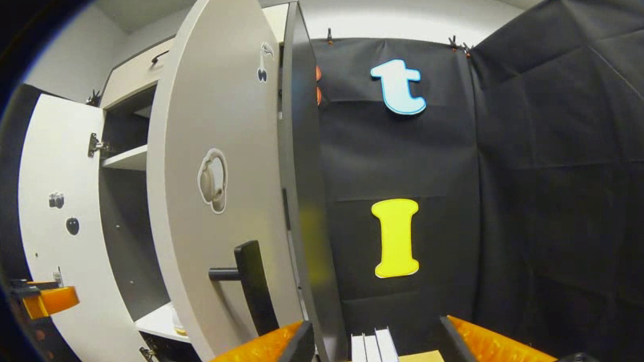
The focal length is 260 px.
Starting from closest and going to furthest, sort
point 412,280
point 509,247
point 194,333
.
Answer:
point 194,333
point 509,247
point 412,280

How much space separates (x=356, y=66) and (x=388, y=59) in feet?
0.496

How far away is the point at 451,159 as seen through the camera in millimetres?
906

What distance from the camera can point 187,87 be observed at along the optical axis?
14.4 cm

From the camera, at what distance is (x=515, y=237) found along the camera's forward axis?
680 mm

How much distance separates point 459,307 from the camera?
32.85 inches

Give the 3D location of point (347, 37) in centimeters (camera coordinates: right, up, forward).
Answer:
(7.7, 75.7, 101.1)

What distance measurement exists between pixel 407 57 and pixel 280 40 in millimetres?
800

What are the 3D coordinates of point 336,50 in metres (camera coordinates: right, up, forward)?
(0.035, 0.653, 0.992)

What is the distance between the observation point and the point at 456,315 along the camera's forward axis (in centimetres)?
83.0

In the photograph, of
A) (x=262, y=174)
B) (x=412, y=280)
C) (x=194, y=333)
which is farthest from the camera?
(x=412, y=280)

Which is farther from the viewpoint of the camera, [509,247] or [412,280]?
[412,280]

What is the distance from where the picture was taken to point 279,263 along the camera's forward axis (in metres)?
0.305

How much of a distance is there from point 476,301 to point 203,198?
1141mm

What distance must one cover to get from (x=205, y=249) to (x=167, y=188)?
0.053m

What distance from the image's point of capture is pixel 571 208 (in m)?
0.446

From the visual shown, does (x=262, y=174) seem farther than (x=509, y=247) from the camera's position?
No

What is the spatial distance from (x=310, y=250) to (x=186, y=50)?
0.359 meters

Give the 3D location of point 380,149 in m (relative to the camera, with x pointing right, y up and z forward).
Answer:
(0.209, 0.134, 0.915)

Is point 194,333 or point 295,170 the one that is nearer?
point 194,333

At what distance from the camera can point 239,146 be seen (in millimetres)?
235

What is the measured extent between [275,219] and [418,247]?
72.5 centimetres

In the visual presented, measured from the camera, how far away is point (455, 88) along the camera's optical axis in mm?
949
